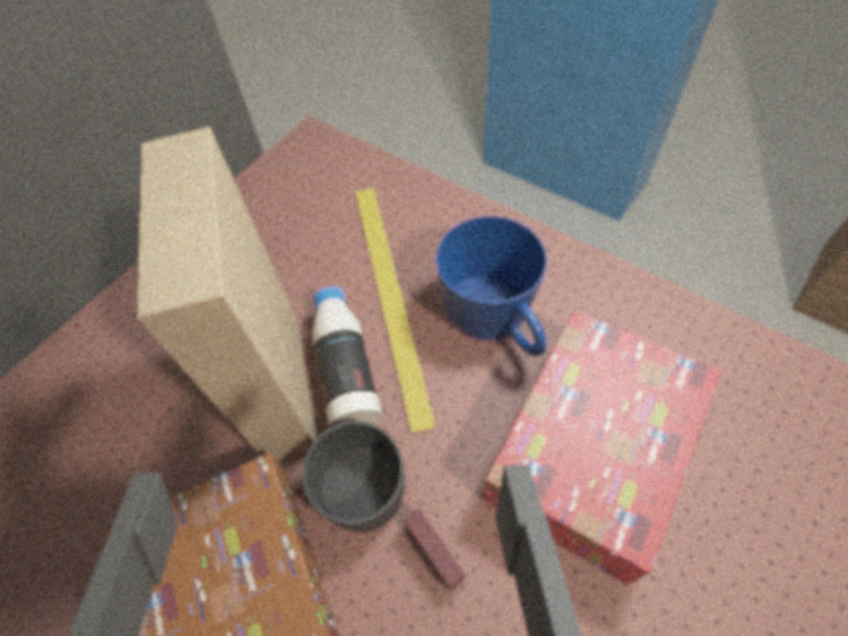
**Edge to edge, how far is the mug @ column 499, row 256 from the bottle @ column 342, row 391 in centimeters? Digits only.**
8.1

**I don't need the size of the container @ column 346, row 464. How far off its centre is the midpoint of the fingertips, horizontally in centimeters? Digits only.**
9.6

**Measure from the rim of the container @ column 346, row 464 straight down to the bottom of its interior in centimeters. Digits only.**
4.7

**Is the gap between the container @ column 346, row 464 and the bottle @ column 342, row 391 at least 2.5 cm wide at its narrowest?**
No.

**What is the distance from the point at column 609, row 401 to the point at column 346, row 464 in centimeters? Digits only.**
21.2

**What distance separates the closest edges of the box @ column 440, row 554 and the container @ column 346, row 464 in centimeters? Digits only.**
0.9

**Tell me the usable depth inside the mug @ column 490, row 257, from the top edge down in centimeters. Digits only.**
7.7

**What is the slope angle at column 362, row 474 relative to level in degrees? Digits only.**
0

